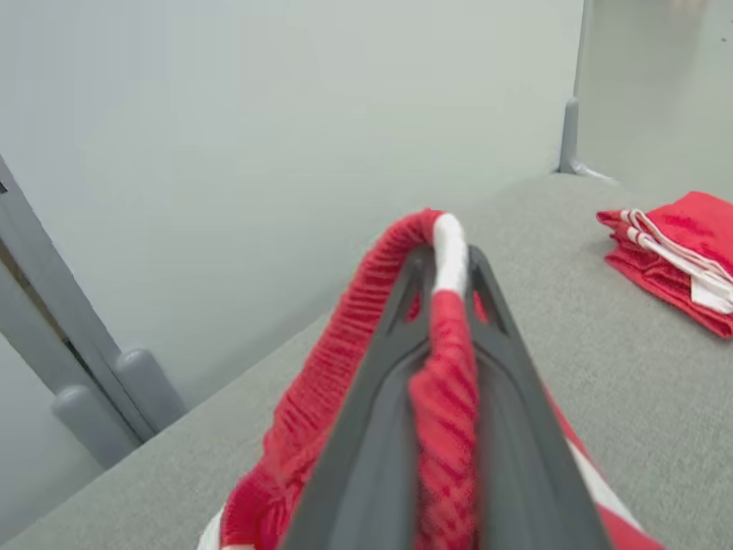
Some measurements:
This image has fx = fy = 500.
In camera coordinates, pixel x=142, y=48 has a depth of 18.7 inches.
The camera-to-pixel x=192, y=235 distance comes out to 23.7 inches.
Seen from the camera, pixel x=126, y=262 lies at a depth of 22.5 inches.
